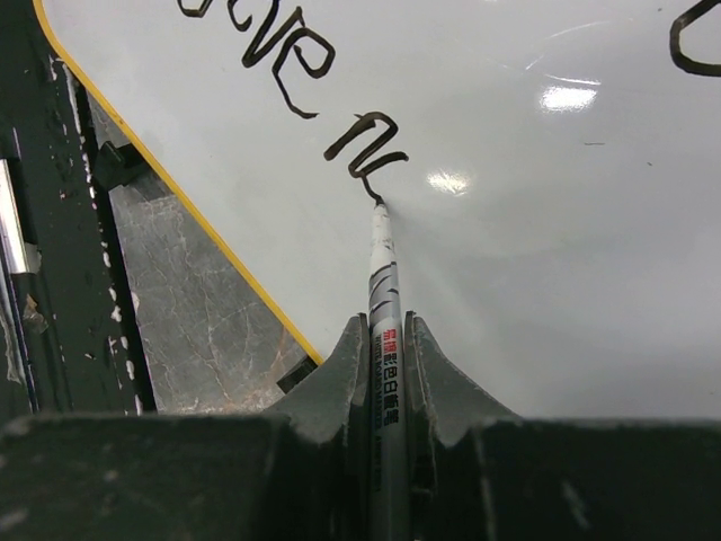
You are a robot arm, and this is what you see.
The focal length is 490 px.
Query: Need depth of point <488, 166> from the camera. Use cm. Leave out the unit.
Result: 16.1
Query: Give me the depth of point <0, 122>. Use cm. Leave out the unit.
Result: 30.8
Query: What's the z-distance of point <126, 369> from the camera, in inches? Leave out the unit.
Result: 11.7
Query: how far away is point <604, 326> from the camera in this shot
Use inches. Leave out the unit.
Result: 6.3
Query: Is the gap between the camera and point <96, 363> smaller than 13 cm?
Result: no
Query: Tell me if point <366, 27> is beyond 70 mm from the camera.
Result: yes
